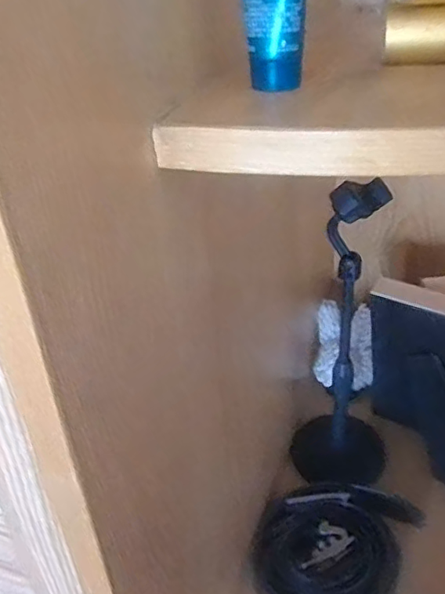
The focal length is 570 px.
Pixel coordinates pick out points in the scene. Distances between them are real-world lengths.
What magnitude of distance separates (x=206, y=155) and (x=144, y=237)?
0.168 feet

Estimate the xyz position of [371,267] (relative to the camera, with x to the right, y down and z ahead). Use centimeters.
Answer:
(20.6, -4.1, 78.1)

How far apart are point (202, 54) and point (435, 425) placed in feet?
1.688

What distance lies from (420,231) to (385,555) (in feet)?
1.320

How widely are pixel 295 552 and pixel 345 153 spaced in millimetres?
430

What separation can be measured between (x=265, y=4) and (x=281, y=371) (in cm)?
43.6

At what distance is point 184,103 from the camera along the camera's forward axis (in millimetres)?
300

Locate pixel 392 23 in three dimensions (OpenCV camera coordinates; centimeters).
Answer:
(10.0, -16.1, 32.9)

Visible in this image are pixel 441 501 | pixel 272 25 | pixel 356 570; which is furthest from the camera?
pixel 441 501

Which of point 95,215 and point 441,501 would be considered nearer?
point 95,215

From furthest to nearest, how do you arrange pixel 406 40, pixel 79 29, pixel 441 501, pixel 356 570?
pixel 441 501 > pixel 356 570 > pixel 406 40 > pixel 79 29

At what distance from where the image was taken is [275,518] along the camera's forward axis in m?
0.579

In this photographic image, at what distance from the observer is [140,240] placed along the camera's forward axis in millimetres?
284

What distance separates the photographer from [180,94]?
296mm

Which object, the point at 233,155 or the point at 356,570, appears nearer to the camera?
the point at 233,155

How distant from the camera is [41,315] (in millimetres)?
215

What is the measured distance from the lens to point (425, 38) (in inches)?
12.81

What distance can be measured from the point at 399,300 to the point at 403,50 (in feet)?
1.040

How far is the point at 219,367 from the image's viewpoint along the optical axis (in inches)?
16.82

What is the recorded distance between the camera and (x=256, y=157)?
26.4 centimetres

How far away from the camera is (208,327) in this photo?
0.397 metres

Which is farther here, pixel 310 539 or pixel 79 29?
pixel 310 539

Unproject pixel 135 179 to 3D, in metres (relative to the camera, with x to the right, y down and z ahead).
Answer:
(-0.041, -0.056, 0.269)
